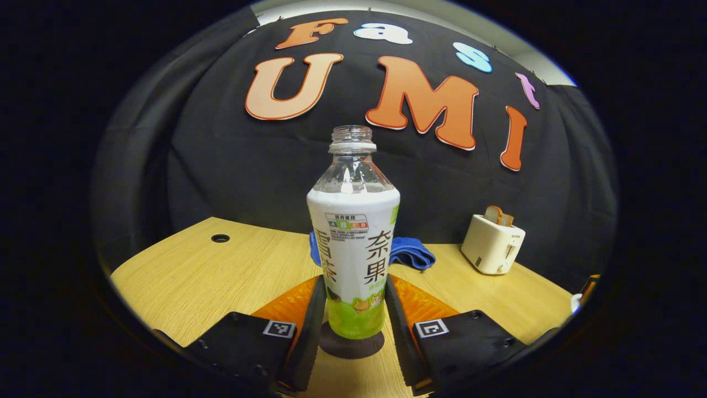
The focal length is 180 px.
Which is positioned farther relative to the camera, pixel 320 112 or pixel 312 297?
pixel 320 112

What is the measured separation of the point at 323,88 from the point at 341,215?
1.765 feet

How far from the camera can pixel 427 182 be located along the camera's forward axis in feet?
1.68

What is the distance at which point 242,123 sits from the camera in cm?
44.2

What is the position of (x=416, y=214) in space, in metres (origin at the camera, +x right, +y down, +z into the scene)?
(0.206, 0.044, 0.542)

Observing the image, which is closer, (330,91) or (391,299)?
(391,299)

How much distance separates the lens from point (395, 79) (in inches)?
16.77

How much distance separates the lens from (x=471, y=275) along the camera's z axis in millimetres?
376

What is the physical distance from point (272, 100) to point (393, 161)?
44.5 cm

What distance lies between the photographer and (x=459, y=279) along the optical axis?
357 mm

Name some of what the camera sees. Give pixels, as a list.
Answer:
- water bottle (353,243)
- dark round coaster (352,345)

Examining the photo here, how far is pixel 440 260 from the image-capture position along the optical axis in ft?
1.54

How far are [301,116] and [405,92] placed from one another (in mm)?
333

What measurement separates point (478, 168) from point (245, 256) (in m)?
0.79

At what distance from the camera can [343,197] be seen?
3.32 inches

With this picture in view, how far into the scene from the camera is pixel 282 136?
46.4cm

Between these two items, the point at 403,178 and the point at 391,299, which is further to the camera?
the point at 403,178

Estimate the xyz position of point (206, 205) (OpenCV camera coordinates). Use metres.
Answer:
(-0.559, 0.014, 0.504)
